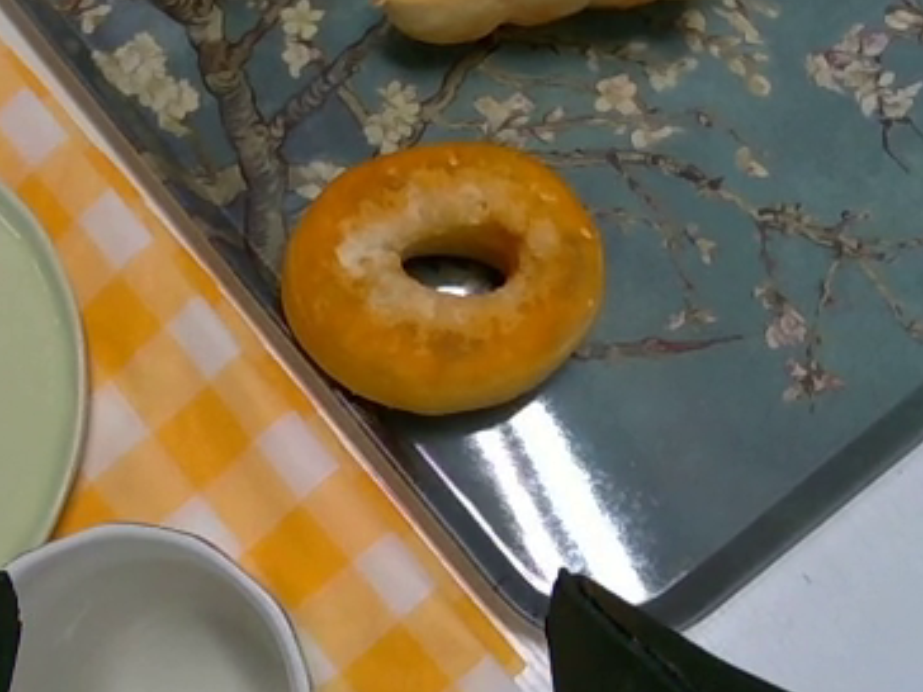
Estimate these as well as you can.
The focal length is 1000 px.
To place the blue floral tray at (848, 166) at the round bun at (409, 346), the robot would have to move it horizontally to the left in the image.
The vertical direction in the picture that takes the blue floral tray at (848, 166) to the round bun is down.
